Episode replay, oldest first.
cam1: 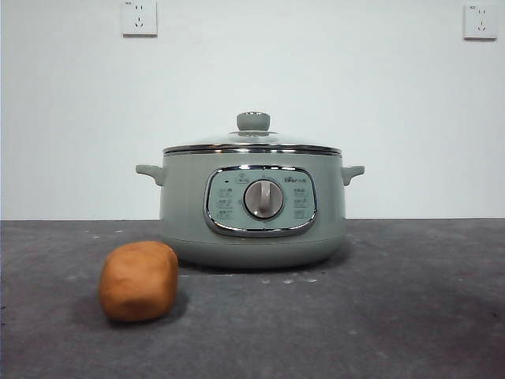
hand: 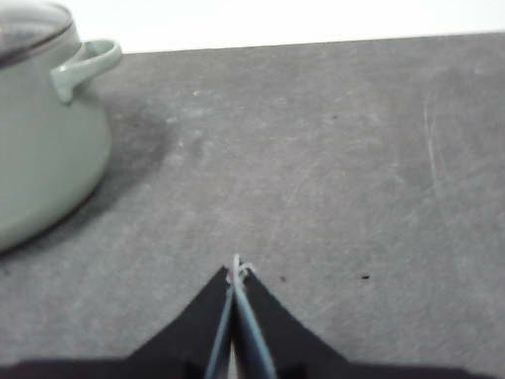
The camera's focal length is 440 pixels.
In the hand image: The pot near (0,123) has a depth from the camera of 28.2cm.
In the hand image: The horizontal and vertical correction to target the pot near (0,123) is 15.0cm to the left and 0.9cm up.
